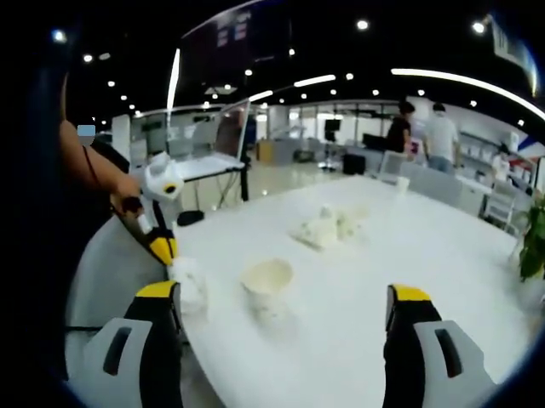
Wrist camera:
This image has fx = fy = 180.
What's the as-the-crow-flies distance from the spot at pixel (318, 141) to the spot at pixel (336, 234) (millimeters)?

5215

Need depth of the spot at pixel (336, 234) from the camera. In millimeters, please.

452

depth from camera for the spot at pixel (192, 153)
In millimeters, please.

5151

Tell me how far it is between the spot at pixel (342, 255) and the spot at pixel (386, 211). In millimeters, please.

375

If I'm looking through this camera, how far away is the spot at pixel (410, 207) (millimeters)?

678

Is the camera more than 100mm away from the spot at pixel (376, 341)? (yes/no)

Yes

